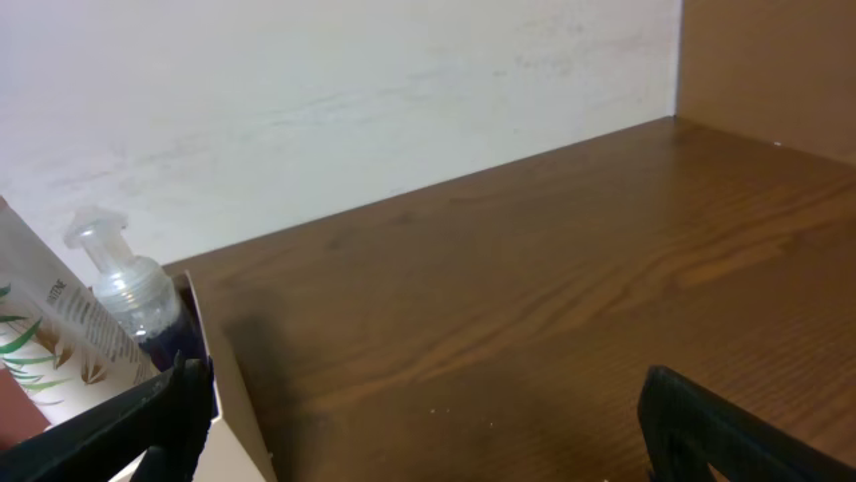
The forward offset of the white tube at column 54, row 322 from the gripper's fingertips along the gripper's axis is eight centimetres.
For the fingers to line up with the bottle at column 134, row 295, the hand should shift nineteen centimetres left.
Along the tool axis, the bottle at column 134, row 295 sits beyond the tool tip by seventeen centimetres.
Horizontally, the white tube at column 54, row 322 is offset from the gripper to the left.
